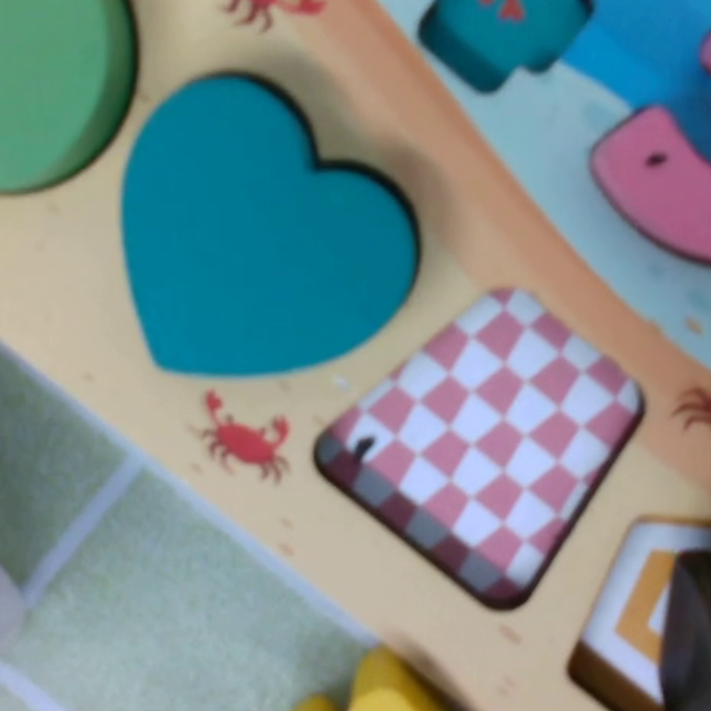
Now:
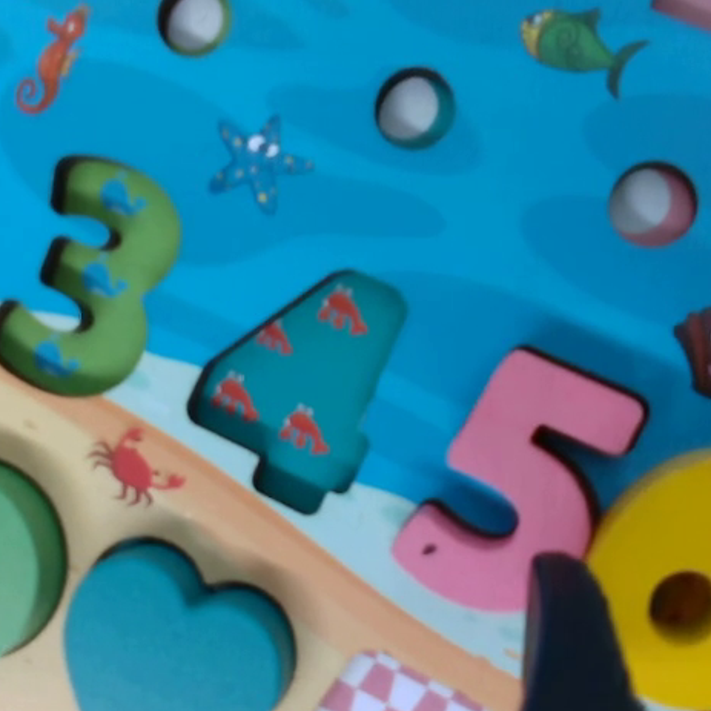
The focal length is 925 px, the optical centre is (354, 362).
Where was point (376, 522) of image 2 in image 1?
[574, 122]
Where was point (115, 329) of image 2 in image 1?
out of view
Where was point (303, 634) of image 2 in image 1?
[432, 250]
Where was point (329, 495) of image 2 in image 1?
[518, 72]
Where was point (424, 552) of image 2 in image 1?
[649, 161]
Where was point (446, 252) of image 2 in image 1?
out of view
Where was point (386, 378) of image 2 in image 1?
out of view
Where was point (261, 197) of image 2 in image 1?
out of view
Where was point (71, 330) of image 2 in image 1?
out of view
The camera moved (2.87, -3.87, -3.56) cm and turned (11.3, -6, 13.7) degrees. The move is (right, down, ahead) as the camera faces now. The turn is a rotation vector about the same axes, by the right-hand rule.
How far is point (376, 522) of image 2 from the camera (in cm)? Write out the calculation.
In image 1: (574, 122)
Lens distortion: small
Without the rotation = (574, 122) rotated by (-11.3, 6, -13.7) degrees = (627, 248)
Disparity in y = 248 - 522 = -274 px
Pixels from centre = 248 - 362 = -114 px
Depth = (focal length * move down - pixels from centre * move ahead) / disparity = (925 * (-3.87) - (-114) * (-3.56)) / (-274) = (-3579.75 - 405.84) / (-274) = -3985.59 / (-274) = 14.5 cm
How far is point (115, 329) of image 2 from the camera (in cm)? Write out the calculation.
In image 1: out of view, so can't triangulate
Depth: about 15.6 cm
